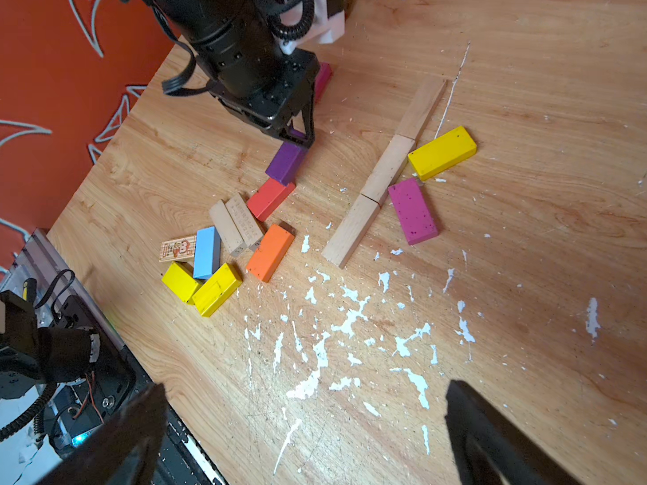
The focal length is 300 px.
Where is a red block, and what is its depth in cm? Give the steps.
Position in the image: (273, 193)
Opposite edges: (253, 213), (281, 184)
Size in the image = sqrt((281 - 253)^2 + (213 - 184)^2) = 40 px
Real size: about 4.9 cm
Depth = focal length * real size / size in the image = 300 * 4.9 / 40 = 36.8 cm
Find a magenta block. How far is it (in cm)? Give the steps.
Position in the image: (409, 203)
Opposite edges: (400, 182), (424, 240)
Size in the image = sqrt((424 - 400)^2 + (240 - 182)^2) = 63 px
Real size: about 6.3 cm
Depth = focal length * real size / size in the image = 300 * 6.3 / 63 = 30.0 cm
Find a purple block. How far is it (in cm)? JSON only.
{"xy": [290, 154], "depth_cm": 35.9}
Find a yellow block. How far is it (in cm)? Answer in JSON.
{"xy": [450, 149], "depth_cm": 30.5}
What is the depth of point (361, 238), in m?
0.318
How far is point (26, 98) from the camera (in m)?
0.491
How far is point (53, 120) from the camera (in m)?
0.528
